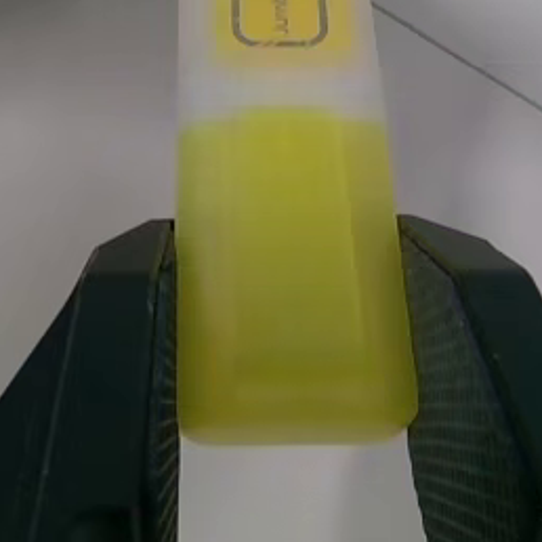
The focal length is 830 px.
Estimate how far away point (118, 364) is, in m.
0.068
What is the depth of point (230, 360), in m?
0.086
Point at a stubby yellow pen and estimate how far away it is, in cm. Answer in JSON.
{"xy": [293, 309], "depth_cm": 8.8}
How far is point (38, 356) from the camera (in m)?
0.070
